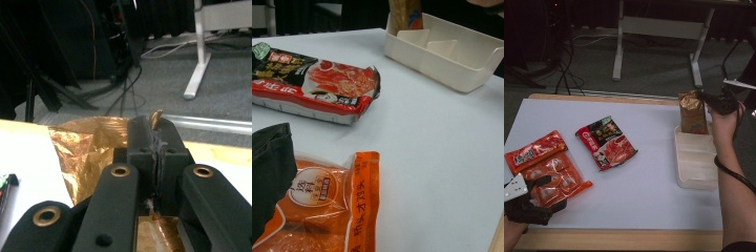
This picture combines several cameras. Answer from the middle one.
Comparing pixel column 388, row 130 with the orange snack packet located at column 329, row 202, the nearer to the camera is the orange snack packet located at column 329, row 202.
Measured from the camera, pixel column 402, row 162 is 24.5 cm away.
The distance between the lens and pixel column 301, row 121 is 26.7 cm.
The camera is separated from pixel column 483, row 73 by 41.3 cm.
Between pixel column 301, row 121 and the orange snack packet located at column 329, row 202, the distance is 13.0 cm.
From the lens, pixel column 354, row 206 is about 17.2 cm away.
